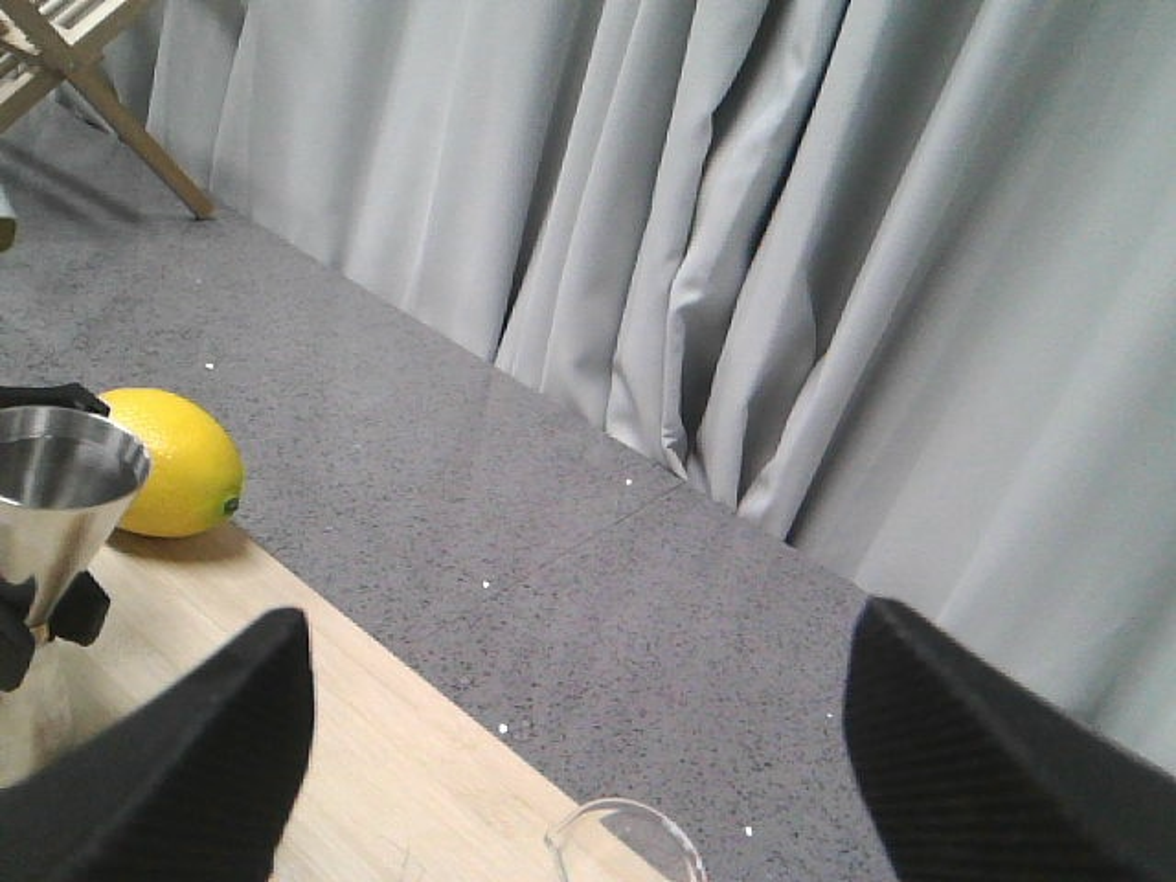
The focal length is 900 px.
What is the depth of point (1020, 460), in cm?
57.9
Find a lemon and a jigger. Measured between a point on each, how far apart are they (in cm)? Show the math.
Lemon: at (190, 495), depth ≈ 40.5 cm
Jigger: at (76, 469), depth ≈ 26.4 cm
Difference across the image ≈ 3.5 cm
Depth difference = 40.5 - 26.4 = 14.1 cm
Straight-line distance = √(difference across the image² + depth difference²) = √(3.5² + 14.1²) = 14.5 cm
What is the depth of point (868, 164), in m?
0.581
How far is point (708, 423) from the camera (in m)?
0.674
